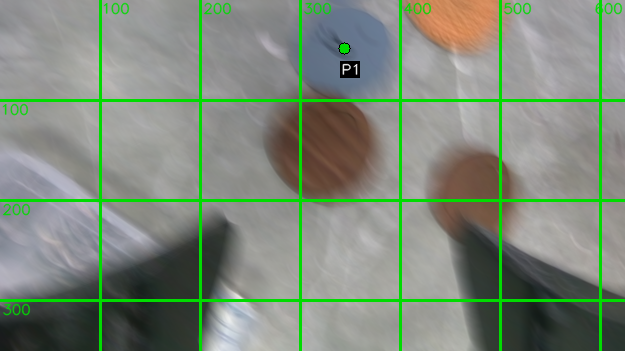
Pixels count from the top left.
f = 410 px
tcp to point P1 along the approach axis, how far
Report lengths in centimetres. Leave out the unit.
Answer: 22.9
